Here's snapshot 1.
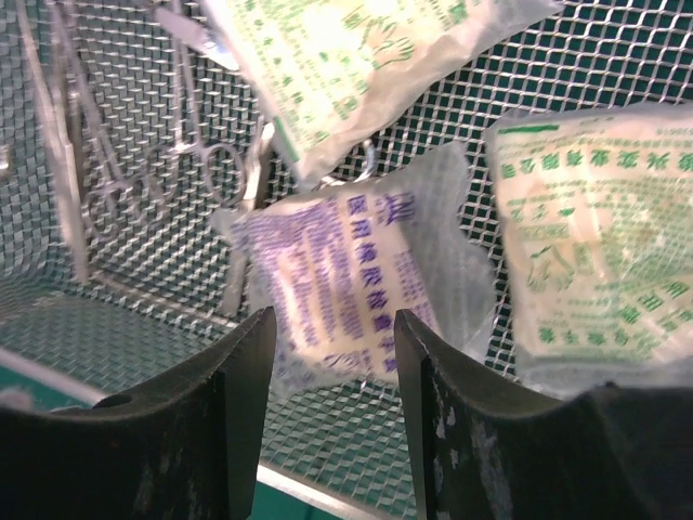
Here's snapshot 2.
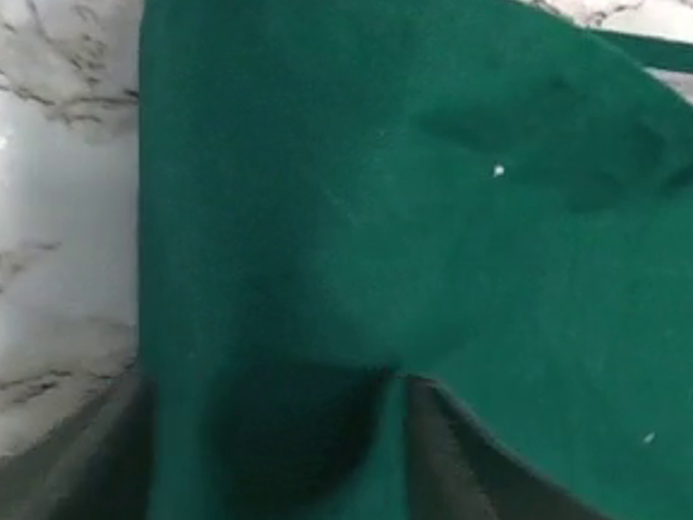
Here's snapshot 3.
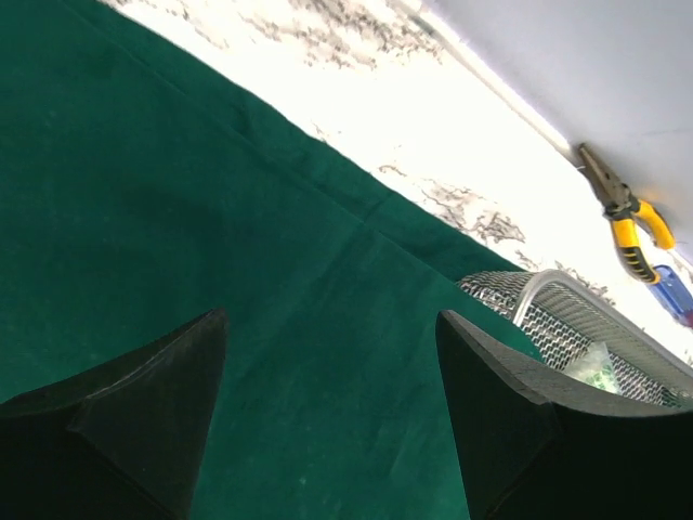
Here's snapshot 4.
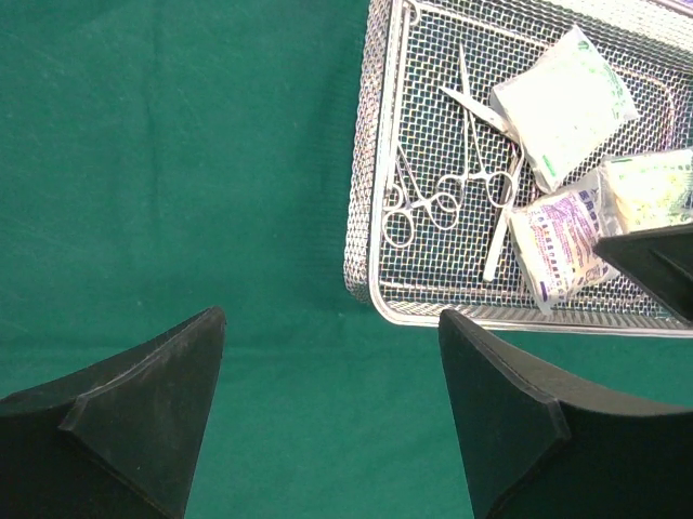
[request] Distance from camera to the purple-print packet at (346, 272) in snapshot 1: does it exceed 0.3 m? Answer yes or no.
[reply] no
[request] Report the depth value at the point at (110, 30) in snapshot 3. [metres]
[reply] around 0.169 m
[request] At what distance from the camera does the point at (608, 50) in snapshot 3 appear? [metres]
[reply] around 0.219 m
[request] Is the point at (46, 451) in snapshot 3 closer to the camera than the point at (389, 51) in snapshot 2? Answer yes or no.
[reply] yes
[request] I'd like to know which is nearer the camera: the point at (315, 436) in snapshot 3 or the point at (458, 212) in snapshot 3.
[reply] the point at (315, 436) in snapshot 3
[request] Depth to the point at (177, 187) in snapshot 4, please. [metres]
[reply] around 0.270 m
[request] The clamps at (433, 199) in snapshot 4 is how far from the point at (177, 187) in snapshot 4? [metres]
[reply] around 0.182 m
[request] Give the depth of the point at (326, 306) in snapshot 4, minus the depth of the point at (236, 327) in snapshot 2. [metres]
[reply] 0.140 m
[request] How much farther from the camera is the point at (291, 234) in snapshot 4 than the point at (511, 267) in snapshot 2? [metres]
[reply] 0.066 m
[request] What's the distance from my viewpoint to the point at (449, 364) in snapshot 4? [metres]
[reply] around 0.133 m
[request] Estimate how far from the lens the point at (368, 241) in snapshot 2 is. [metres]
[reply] around 0.178 m
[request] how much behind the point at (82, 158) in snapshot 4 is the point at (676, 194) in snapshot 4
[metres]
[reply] around 0.118 m
